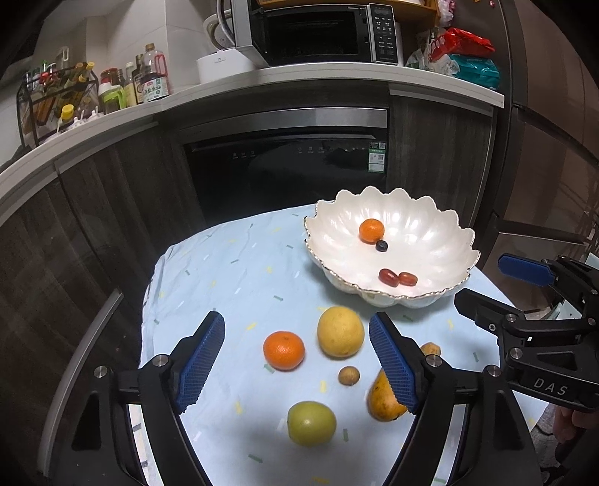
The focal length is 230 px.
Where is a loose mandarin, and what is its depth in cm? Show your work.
Location: (284, 350)
Endpoints: (262, 351), (305, 351)
Apparent size = 305 - 262 = 43 px
Real size ≈ 4.7 cm
Distance = focal length × real size / apparent size = 230 × 4.7 / 43 = 25.1 cm
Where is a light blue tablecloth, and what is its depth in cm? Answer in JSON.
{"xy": [232, 268], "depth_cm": 38.7}
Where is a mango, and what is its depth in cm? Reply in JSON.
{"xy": [384, 402], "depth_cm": 17.4}
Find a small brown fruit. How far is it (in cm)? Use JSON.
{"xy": [349, 375], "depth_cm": 21.6}
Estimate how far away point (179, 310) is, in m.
0.317
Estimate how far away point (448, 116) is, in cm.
41.4
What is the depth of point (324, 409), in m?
0.174
